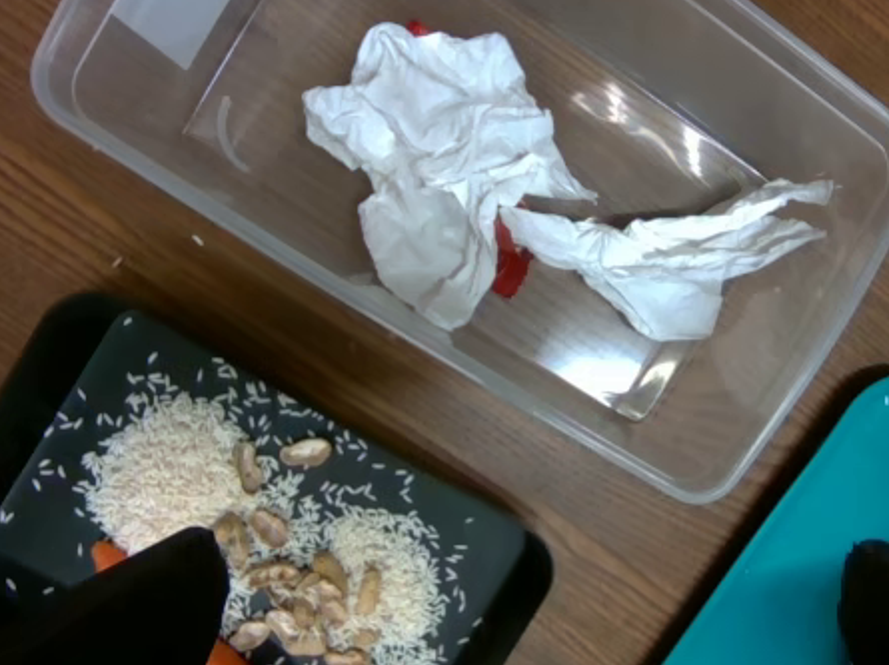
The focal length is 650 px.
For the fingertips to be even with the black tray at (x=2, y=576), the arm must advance 17 cm.
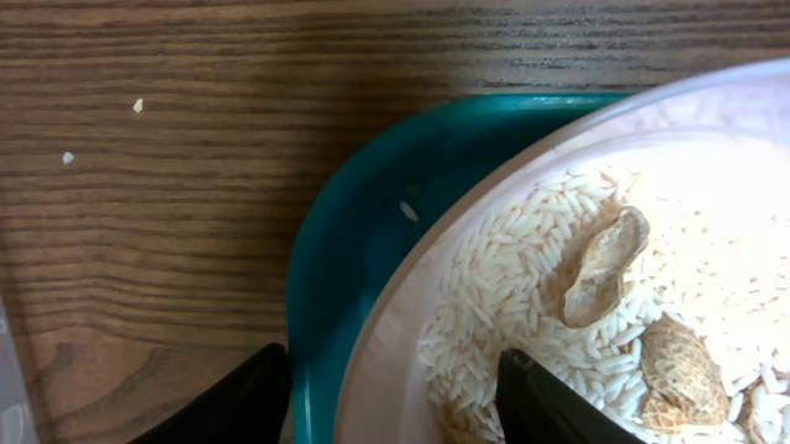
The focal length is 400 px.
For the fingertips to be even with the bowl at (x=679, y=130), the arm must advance 1 cm.
